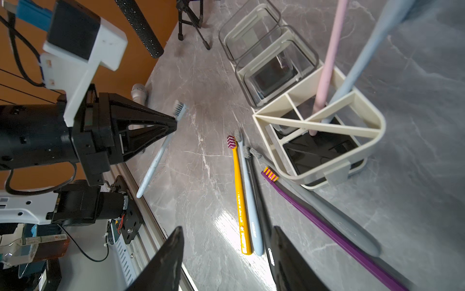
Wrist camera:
distance left right from fingers to the pink toothbrush? In cm, please. Answer in a sentence.
Answer:
The side offset from the fingertips to the pink toothbrush works out to 8.3 centimeters to the right.
How far ahead along the tool axis is the pink toothbrush from the TCP? In cm, please. Answer in a sentence.
Answer:
In the pointing direction, the distance still to close between the jaws and the pink toothbrush is 8.6 centimeters.
